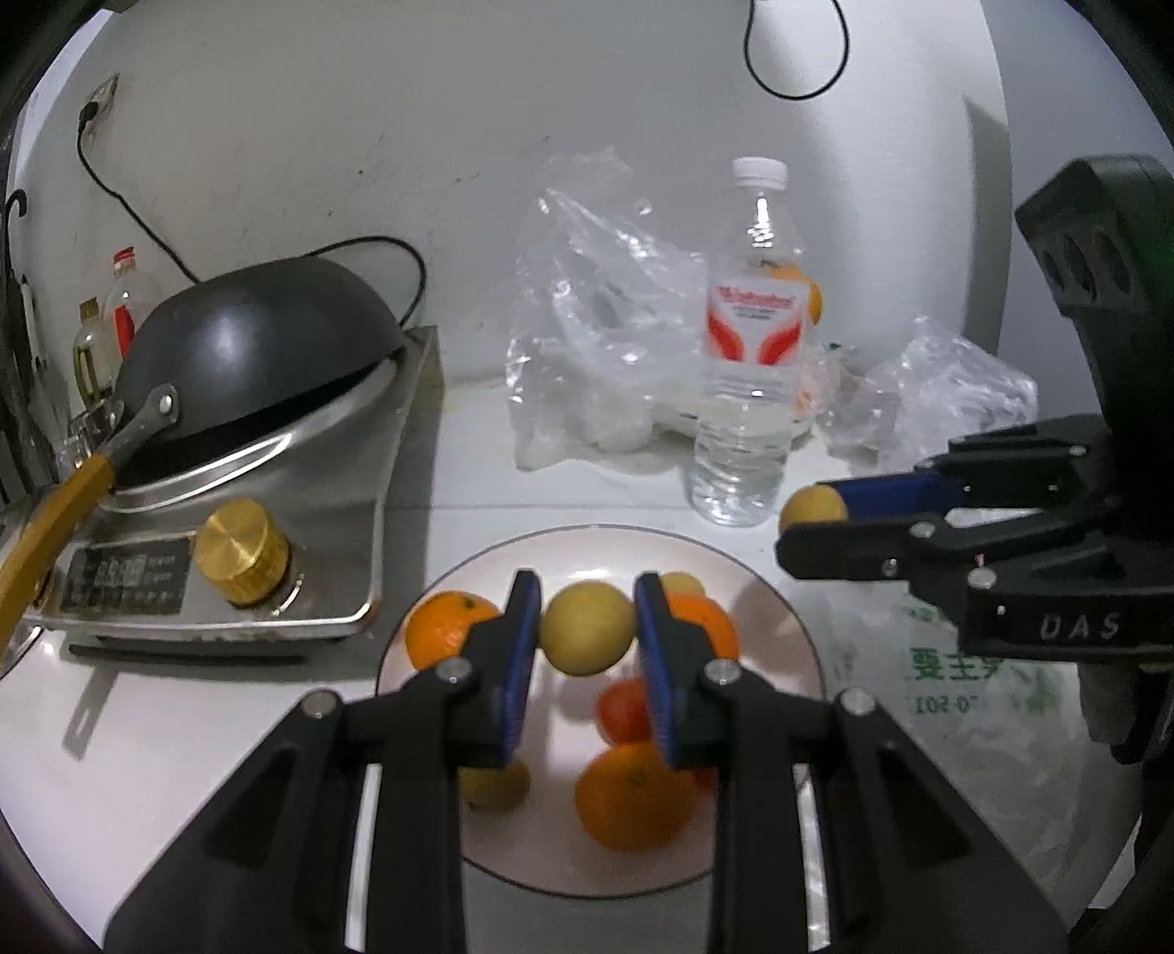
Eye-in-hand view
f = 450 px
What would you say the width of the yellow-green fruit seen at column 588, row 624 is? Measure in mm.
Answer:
23 millimeters
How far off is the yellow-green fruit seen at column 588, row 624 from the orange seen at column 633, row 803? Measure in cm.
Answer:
6 centimeters
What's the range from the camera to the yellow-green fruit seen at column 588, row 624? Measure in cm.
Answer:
10 centimeters
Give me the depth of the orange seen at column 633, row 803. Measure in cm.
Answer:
11 centimeters
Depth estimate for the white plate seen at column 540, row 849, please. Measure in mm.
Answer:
110 millimeters
